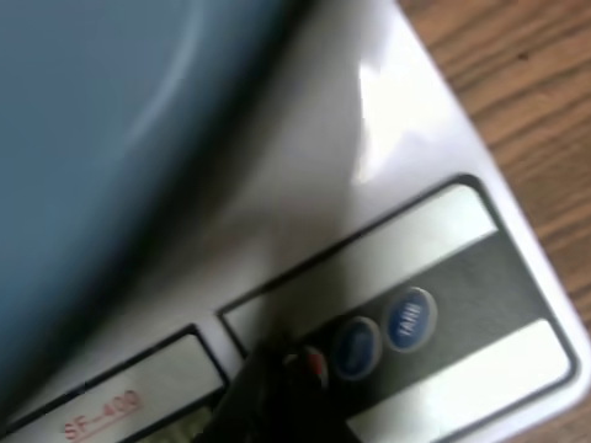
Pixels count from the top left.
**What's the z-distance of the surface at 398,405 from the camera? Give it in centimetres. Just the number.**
9.6

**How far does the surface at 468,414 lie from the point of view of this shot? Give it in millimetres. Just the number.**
96

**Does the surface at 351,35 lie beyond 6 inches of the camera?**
no

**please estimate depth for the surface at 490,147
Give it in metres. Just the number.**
0.111

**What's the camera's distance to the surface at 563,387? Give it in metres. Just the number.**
0.094

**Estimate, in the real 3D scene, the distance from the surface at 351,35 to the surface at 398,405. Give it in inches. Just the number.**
3.5

